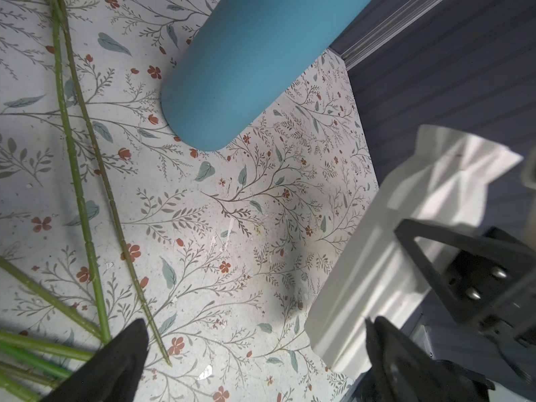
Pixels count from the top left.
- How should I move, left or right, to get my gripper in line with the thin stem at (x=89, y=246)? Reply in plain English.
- Relative to the gripper, the thin stem at (x=89, y=246) is on the left.
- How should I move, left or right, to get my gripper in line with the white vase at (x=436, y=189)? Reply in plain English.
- Relative to the gripper, the white vase at (x=436, y=189) is on the right.
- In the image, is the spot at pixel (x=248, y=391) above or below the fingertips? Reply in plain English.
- The spot at pixel (x=248, y=391) appears below the fingertips in the image.
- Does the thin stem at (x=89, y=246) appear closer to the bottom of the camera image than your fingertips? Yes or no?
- No.
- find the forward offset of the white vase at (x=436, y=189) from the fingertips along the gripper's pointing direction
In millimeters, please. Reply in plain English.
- For the fingertips to be even with the white vase at (x=436, y=189), the arm must advance 108 millimeters.
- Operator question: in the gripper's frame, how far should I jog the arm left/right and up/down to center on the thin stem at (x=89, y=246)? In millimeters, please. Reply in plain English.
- Aligning the claw with the thin stem at (x=89, y=246) in the gripper frame takes 132 millimeters to the left and 22 millimeters down.
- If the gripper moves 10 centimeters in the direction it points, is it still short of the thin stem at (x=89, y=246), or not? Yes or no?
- No.
